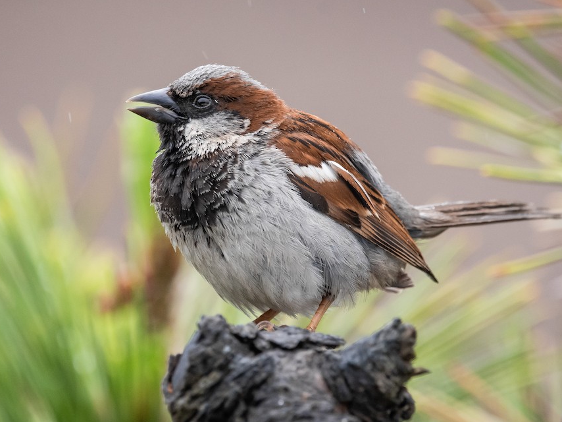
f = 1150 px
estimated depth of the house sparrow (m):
0.372
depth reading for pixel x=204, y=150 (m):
0.382
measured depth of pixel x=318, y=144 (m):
0.393
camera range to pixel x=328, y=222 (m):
0.380
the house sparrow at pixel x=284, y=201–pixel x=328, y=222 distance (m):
0.019
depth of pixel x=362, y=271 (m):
0.384
